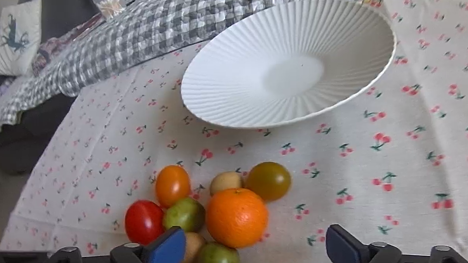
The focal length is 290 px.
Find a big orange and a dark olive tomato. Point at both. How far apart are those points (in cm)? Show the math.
Big orange: at (236, 218), depth ≈ 17.7 cm
Dark olive tomato: at (268, 180), depth ≈ 20.0 cm
Gap in the image plane ≈ 3.0 cm
Depth gap = 20.0 - 17.7 = 2.3 cm
Distance = √(gap in the image plane² + depth gap²) = √(3.0² + 2.3²) = 3.8 cm
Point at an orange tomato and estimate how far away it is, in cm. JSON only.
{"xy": [173, 185], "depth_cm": 22.7}
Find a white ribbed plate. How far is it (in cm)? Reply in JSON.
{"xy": [240, 94], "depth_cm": 28.1}
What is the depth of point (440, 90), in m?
0.213
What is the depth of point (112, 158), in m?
0.329
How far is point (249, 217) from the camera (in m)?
0.179
